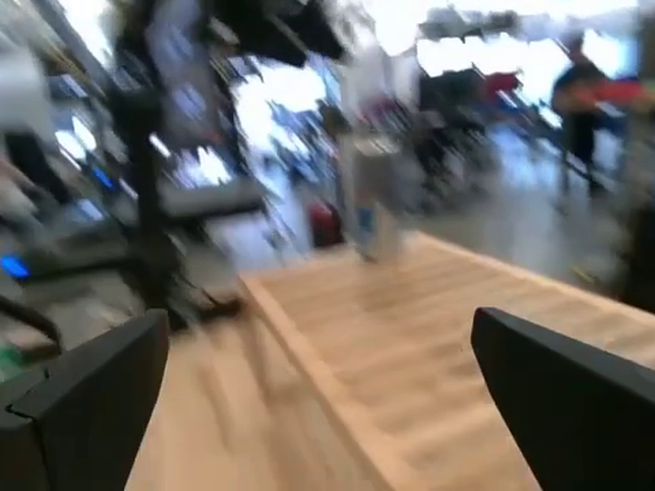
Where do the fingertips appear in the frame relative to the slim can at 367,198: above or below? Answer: below
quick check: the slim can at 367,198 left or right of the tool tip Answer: right
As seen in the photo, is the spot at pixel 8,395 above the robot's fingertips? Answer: no
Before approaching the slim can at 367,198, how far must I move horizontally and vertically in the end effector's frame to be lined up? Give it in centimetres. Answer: right: 8.0 cm; down: 6.6 cm
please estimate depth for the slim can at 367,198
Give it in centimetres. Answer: 49.5 cm
